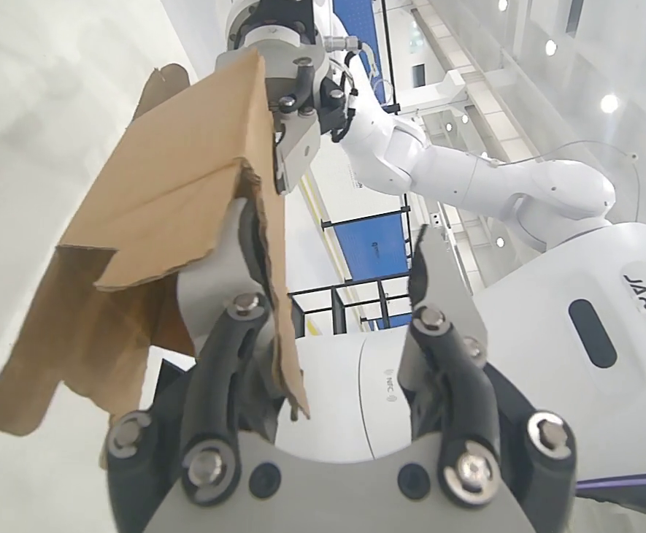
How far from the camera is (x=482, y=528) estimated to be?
0.05m

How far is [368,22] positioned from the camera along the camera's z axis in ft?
8.43

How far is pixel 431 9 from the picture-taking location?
227.78 inches

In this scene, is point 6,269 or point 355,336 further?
point 355,336

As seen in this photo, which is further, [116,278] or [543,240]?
[543,240]

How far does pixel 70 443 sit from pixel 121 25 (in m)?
0.44

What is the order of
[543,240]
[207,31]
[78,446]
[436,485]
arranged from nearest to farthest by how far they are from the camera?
[436,485] < [78,446] < [543,240] < [207,31]

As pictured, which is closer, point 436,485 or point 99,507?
point 436,485

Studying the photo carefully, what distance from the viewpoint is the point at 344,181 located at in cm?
396.9

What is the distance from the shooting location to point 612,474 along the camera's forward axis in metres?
0.30

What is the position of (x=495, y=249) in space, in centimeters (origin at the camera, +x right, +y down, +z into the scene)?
(258.6, -24.8, 505.6)

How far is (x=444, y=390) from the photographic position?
7.5 centimetres

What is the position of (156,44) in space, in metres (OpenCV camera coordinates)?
(-0.232, -0.306, 0.460)

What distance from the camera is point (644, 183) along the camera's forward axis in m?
3.68

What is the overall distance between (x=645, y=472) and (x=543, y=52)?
237.26 inches

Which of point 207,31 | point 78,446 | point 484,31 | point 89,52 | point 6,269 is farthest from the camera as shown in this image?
point 484,31

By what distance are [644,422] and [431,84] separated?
6.94 m

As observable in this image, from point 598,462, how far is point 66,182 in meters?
0.54

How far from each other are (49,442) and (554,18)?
6055mm

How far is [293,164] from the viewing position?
0.17 m

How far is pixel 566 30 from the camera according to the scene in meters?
4.02

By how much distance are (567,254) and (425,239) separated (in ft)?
1.20

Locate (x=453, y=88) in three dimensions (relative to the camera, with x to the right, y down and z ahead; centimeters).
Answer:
(228.7, -310.8, 571.2)
